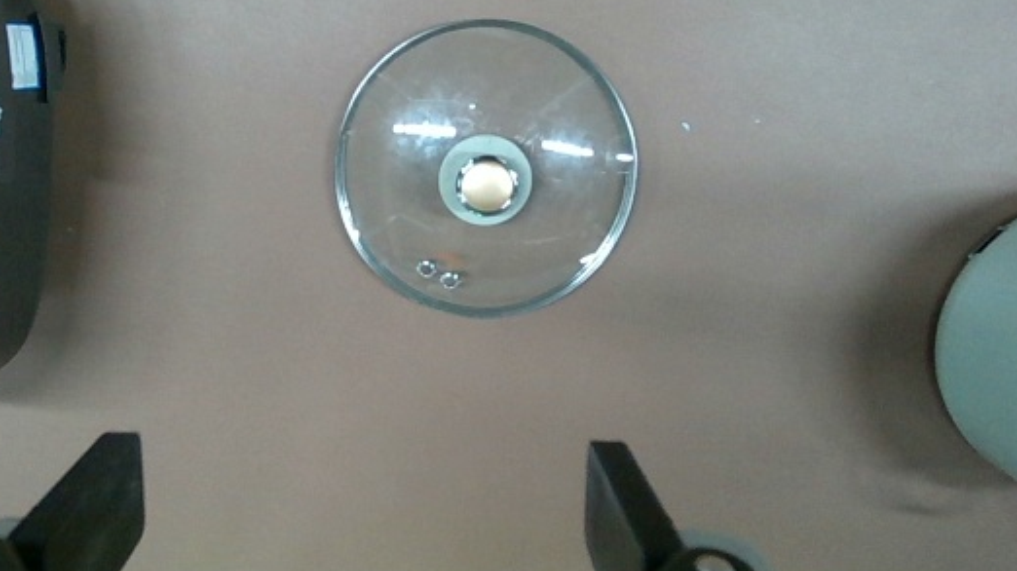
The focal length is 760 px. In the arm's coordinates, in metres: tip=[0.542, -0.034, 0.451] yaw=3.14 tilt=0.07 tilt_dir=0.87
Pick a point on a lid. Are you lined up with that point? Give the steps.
Lid: pixel (486, 164)
Going straight down, the gripper lands at: (426, 192)
Offset right in the image: about 0.046 m
Offset up in the image: about 0.027 m
Image right, in the arm's axes = (cos(yaw), sin(yaw)) = (cos(3.14), sin(3.14)) = (-1.000, 0.002)
Image up, in the arm's axes = (-sin(yaw), cos(yaw)) = (-0.002, -1.000)
Move = offset right * image right + offset up * image up = 0.046 * (-1.000, 0.002) + 0.027 * (-0.002, -1.000) = (-0.046, -0.027) m
Target = tip + move = (0.542, -0.034) + (-0.046, -0.027) = (0.496, -0.061) m
Length of the move = sqrt((-0.046)^2 + (-0.027)^2) = 0.053 m
Lined up (within 0.02 m)? 0.053 >= 0.02, so no
